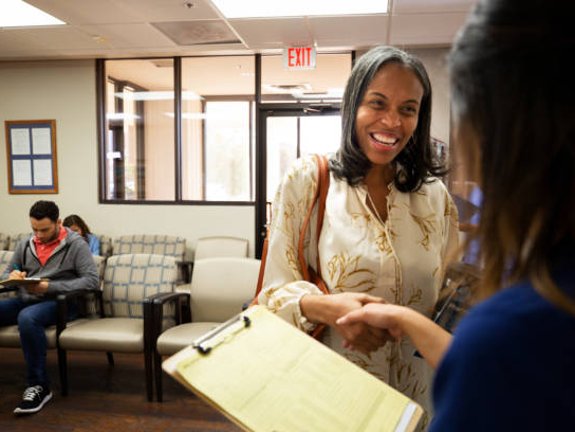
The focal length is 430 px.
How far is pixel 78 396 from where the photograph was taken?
10.3 feet

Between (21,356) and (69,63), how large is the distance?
148 inches

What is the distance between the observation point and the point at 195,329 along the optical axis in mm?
3145

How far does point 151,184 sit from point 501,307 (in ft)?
19.4

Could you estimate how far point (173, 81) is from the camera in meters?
5.65

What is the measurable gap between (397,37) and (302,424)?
4643 millimetres

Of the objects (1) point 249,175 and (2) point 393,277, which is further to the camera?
(1) point 249,175

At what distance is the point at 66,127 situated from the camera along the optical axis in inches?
228

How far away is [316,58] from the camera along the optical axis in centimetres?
525

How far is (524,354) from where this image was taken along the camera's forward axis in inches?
12.6

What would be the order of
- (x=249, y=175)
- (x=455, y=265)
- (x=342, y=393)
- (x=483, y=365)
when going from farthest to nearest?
1. (x=249, y=175)
2. (x=455, y=265)
3. (x=342, y=393)
4. (x=483, y=365)

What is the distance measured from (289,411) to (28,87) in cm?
657

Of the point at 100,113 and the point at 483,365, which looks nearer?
the point at 483,365

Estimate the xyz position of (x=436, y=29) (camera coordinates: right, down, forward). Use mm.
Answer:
(1501, -1885, 4334)

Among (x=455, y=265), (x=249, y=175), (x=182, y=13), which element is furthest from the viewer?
(x=249, y=175)

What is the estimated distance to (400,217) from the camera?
1.13 meters

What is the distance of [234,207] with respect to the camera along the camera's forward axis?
5511 millimetres

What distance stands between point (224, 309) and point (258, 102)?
9.82ft

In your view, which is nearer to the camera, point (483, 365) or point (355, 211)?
point (483, 365)

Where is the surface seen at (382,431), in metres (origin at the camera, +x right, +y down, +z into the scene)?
(0.17, 0.38, 0.75)

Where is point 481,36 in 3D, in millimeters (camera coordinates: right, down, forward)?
(181, -168, 401)

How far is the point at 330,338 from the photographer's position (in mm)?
1135

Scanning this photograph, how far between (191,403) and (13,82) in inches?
205
